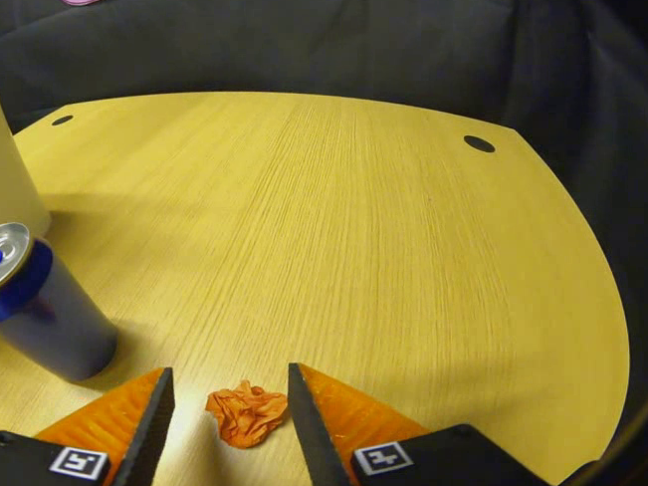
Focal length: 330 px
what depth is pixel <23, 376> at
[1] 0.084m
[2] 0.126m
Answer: 2
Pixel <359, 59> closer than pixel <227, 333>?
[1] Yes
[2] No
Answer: 2
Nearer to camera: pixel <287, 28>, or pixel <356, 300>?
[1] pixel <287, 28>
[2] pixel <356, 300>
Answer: 2
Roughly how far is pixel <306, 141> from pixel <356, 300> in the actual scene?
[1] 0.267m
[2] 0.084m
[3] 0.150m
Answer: 1
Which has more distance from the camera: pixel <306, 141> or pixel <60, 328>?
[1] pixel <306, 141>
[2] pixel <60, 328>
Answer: 1
